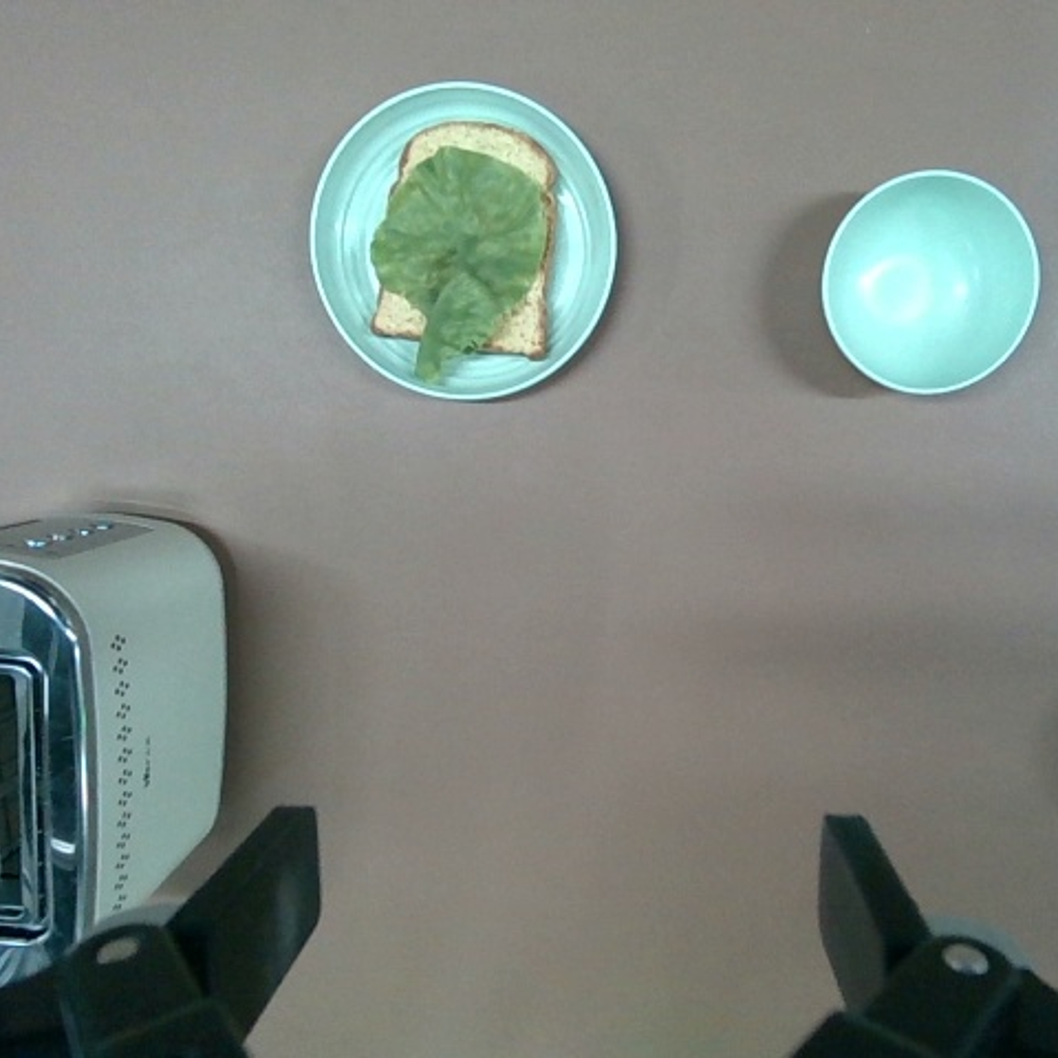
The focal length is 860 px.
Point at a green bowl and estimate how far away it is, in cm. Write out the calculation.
Position in the image: (933, 254)
Endpoints: (931, 170), (931, 393)
Size in pixels = 393 - 170 = 223 px
Real size ≈ 13.7 cm
Distance = focal length × real size / size in pixels = 860 × 13.7 / 223 = 52.8 cm
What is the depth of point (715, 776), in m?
0.636
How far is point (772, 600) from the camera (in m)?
0.615
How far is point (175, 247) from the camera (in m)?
0.576
